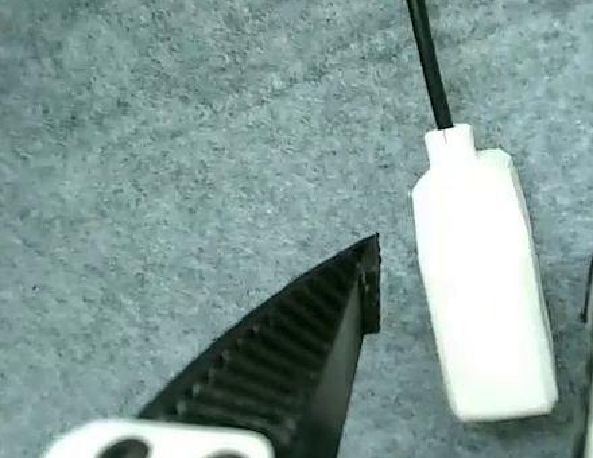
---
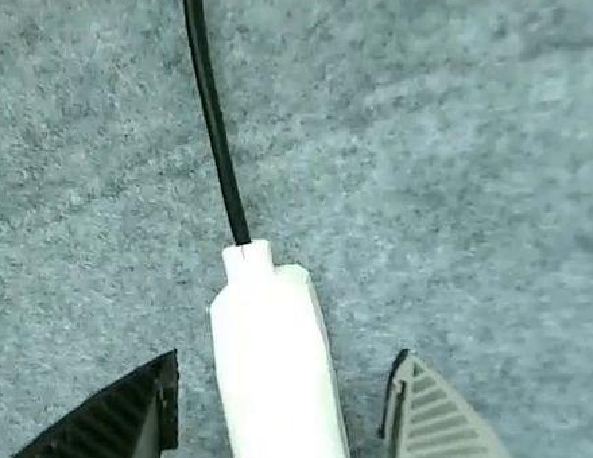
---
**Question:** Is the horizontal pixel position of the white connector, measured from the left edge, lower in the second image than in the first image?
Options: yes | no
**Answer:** yes

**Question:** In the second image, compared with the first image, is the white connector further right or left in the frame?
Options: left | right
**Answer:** left

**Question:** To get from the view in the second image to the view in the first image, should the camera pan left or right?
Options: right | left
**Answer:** left

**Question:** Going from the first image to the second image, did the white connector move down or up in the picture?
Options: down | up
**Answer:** down

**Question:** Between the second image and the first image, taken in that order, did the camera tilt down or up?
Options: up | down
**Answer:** down

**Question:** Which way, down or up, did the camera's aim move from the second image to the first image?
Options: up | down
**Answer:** down

